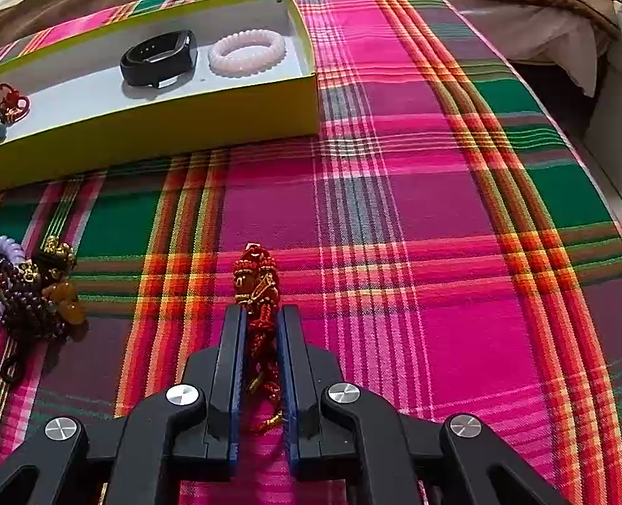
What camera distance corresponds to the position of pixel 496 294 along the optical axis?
0.133 meters

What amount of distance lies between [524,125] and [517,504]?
7.49 inches

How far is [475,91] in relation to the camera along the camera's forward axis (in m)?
0.203

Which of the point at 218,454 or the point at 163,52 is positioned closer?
the point at 218,454

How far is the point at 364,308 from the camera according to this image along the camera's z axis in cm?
13.4

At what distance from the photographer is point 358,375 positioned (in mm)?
120

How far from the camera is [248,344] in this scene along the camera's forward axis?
11.2 centimetres

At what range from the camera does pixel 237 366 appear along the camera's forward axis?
9.1cm

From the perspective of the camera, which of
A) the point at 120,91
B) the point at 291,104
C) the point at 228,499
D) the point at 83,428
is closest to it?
the point at 83,428

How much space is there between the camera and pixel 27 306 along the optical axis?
0.119 metres

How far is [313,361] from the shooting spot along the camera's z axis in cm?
9.3

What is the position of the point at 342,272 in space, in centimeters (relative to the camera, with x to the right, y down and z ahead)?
(1.2, 0.7, 14.3)

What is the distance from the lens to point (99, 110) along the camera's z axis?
21.7cm

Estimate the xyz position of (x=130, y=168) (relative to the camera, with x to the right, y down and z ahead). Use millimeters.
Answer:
(-92, -42, 183)

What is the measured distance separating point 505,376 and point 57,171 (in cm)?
22.7

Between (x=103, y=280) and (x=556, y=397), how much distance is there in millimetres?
176

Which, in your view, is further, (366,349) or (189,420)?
(366,349)

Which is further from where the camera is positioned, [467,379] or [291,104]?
[291,104]

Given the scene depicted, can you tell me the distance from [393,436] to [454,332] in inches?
2.64

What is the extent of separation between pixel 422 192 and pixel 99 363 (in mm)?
145

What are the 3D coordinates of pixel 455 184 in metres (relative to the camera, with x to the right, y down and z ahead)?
(0.064, -0.029, 0.164)

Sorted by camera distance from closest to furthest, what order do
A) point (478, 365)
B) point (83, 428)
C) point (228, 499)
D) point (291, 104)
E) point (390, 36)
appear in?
point (83, 428), point (228, 499), point (478, 365), point (291, 104), point (390, 36)

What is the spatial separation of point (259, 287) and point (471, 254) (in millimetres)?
81
